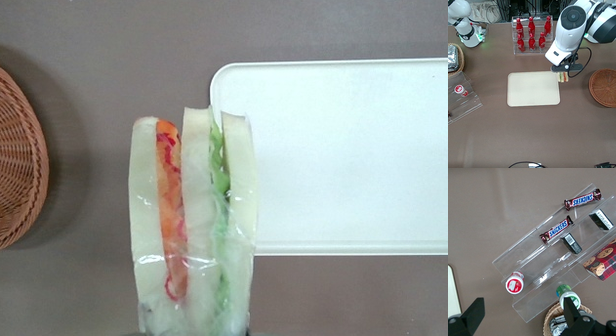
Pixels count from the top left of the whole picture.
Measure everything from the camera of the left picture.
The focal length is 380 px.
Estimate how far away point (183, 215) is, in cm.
14.4
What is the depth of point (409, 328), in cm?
57.9
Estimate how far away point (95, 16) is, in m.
0.474
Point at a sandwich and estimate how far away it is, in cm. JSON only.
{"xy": [196, 268], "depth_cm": 13.6}
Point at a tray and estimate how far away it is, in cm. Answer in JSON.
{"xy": [367, 156], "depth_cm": 50.4}
